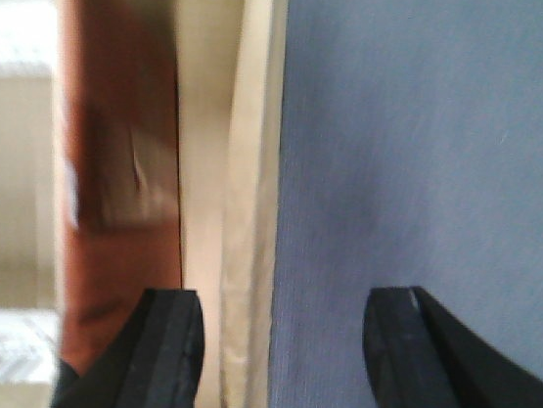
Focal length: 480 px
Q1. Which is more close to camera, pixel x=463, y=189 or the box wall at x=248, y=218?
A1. the box wall at x=248, y=218

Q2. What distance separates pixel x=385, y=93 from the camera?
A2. 0.307 meters

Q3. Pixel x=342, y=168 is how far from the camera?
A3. 0.293 meters

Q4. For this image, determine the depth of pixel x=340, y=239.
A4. 0.290 meters

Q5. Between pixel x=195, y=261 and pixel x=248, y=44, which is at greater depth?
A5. pixel x=195, y=261

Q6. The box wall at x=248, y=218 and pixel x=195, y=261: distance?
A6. 0.153 meters

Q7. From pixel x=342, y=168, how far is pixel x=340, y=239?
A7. 0.043 meters

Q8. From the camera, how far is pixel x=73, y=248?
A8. 0.139 meters

